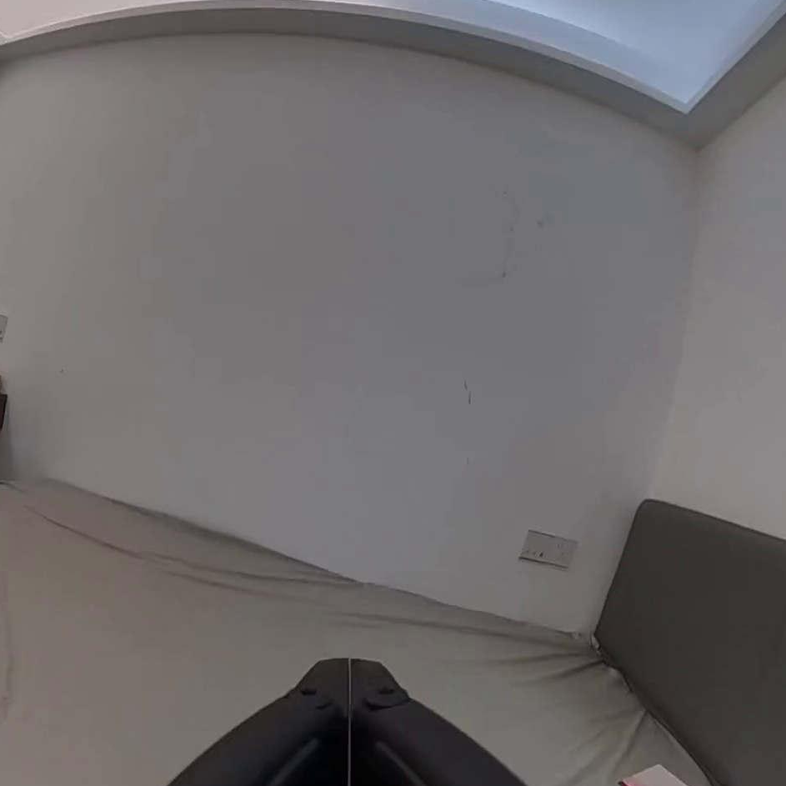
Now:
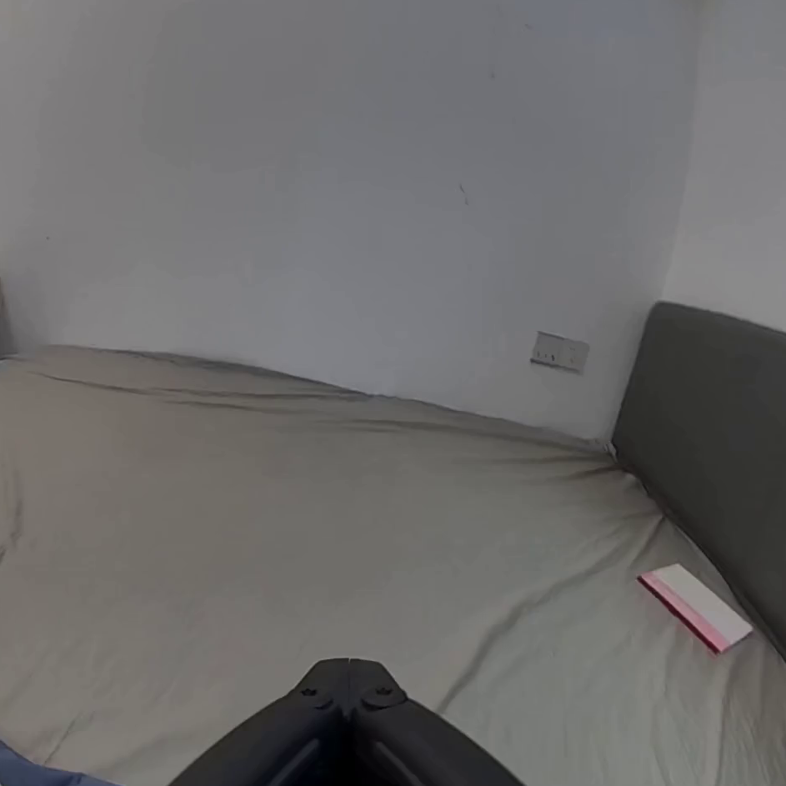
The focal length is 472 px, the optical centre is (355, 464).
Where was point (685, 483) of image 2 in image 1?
[667, 679]
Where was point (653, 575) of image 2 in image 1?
[635, 779]
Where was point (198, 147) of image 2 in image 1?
[221, 313]
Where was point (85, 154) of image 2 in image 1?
[111, 295]
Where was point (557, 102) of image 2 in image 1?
[562, 304]
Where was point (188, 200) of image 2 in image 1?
[204, 365]
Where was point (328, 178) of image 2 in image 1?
[342, 366]
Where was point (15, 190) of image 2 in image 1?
[38, 312]
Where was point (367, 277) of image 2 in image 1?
[368, 468]
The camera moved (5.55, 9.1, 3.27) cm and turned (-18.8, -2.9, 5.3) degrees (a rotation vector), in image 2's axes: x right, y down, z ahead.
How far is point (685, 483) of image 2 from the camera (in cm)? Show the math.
In image 1: (667, 679)
Lens distortion: too large to triangulate
Estimated depth ≈ 94.6 cm
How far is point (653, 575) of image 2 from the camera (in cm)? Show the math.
In image 1: (635, 779)
Lens distortion: too large to triangulate
Estimated depth ≈ 73.9 cm
